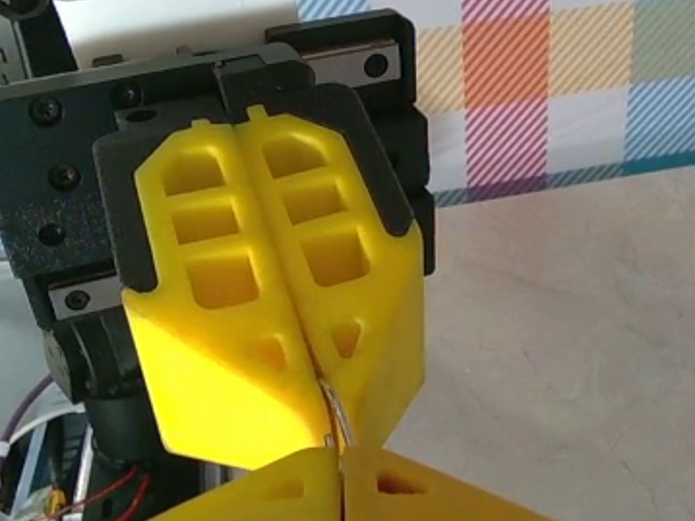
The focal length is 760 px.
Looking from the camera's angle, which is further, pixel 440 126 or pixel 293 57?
pixel 440 126

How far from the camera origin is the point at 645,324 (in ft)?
1.837

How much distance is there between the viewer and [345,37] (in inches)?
7.10

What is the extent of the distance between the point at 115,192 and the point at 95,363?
28.8 cm

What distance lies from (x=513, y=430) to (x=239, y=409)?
0.399 metres

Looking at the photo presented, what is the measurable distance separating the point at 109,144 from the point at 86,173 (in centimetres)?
2.3

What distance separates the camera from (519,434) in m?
0.480

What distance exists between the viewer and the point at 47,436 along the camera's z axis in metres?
0.520

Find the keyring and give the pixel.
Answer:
(335, 415)

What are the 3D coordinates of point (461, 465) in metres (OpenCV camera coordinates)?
(0.068, 0.122, 0.465)

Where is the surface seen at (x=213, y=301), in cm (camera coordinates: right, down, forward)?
(-2.2, 0.6, 12.3)

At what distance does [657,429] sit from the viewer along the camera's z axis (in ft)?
1.556

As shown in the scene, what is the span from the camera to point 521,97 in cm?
76.2

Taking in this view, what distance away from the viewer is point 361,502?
7.8 centimetres

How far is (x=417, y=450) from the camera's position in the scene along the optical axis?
0.479 metres

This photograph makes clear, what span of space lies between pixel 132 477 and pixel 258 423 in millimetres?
379

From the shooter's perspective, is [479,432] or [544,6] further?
[544,6]

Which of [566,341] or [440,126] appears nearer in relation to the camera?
[566,341]
